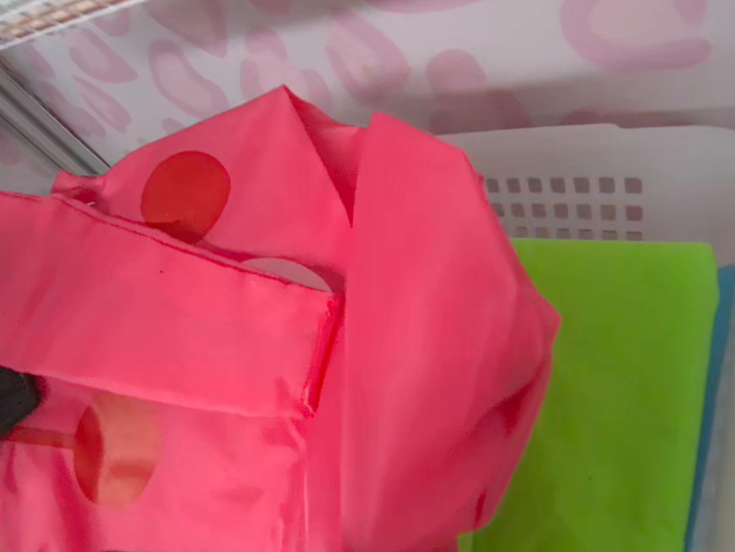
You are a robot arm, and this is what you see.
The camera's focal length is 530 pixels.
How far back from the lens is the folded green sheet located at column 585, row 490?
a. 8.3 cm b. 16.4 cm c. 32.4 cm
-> b.
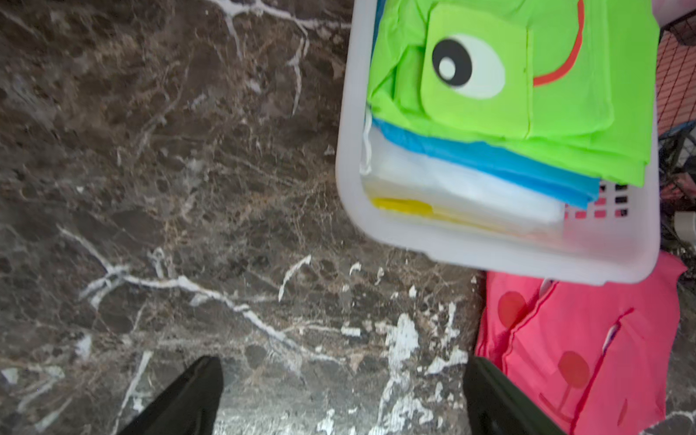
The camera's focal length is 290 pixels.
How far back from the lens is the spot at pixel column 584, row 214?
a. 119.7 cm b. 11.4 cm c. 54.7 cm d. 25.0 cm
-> d.
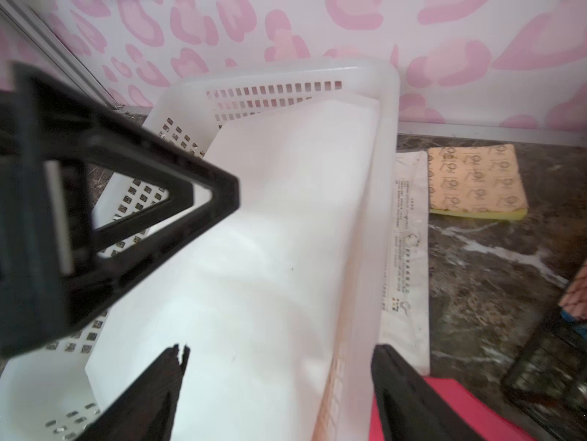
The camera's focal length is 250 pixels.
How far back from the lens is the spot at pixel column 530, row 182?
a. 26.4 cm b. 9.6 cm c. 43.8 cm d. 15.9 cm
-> a.
